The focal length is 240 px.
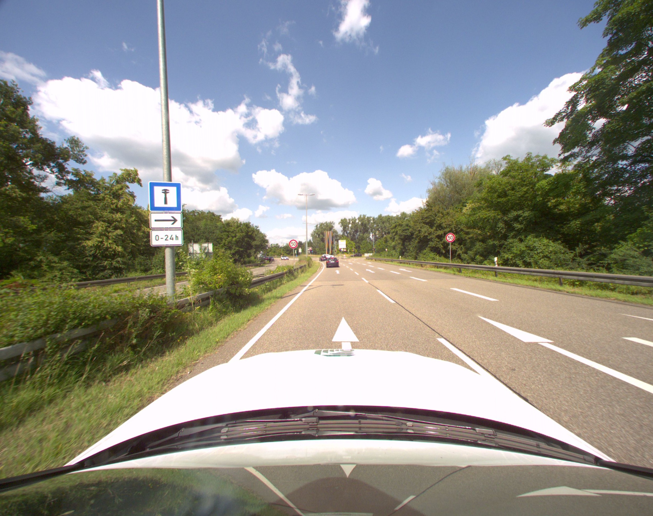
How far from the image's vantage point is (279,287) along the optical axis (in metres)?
12.2

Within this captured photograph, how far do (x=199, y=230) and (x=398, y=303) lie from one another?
63753 millimetres

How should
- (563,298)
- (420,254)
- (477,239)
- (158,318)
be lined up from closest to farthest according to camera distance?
(158,318) < (563,298) < (477,239) < (420,254)

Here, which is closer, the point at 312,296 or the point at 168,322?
the point at 168,322

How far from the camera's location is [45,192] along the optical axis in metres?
22.7

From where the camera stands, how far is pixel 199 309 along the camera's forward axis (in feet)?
18.4

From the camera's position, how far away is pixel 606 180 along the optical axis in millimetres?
16102

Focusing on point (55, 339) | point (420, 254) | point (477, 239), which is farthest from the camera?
point (420, 254)

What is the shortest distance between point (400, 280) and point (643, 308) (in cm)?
910

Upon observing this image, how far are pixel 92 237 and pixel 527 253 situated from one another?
34.8m

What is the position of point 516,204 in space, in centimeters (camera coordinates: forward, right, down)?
(1775, 1343, -375)

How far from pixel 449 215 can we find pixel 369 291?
27309mm

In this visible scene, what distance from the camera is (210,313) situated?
552 centimetres

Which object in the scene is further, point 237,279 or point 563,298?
point 563,298

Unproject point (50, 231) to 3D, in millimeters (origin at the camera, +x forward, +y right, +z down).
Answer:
(24091, -27684, -2418)

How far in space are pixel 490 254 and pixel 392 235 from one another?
43.2m

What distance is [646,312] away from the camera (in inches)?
243

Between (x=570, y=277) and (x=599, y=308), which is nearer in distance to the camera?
(x=599, y=308)

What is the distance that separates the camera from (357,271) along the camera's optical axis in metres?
23.5

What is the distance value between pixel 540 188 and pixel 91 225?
117 feet

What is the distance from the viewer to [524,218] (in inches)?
666

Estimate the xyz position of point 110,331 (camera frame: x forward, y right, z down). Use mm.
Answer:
(3292, -2975, 992)

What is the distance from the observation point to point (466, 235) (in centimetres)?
3033
